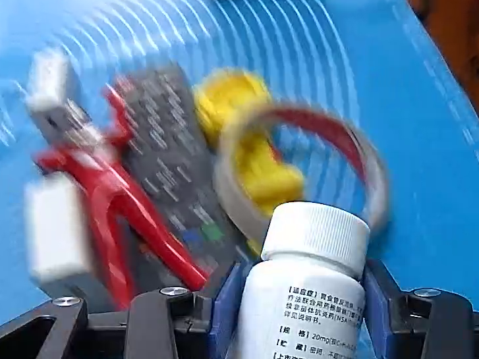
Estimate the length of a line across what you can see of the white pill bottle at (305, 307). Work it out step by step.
True size ≈ 3.1 cm
Endpoints: (243, 295), (362, 318)
Size in the image = √((362 − 243)² + (318 − 295)²) = 121 px
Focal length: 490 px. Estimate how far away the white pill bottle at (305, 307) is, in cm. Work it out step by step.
Depth = focal length × true size ÷ size in the image = 490 × 3.1 ÷ 121 = 12.6 cm
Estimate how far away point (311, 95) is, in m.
0.308
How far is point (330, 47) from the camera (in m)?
0.334
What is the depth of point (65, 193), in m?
0.217
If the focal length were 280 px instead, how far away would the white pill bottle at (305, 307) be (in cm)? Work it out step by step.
Depth = focal length × true size ÷ size in the image = 280 × 3.1 ÷ 121 = 7.2 cm
